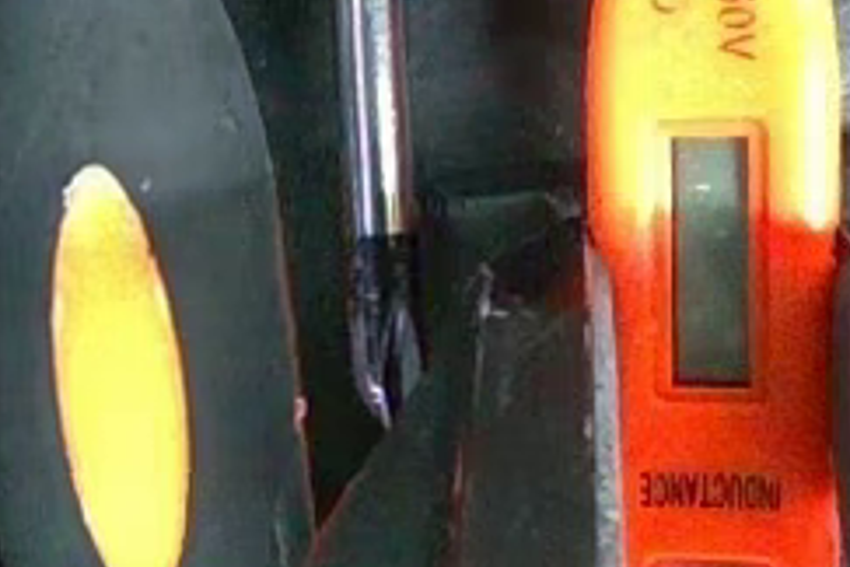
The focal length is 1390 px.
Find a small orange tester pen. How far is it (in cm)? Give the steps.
Location: (687, 229)
Edges: (589, 120), (837, 120)
Apparent size = 837 − 589 = 248 px
Physical size ≈ 1.7 cm
Depth = focal length × physical size / apparent size = 1390 × 1.7 / 248 = 9.5 cm
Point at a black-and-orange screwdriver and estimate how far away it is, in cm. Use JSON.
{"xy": [131, 407], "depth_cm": 9.3}
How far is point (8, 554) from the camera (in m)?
0.098
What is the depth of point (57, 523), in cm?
9.5
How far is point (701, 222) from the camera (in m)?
0.092
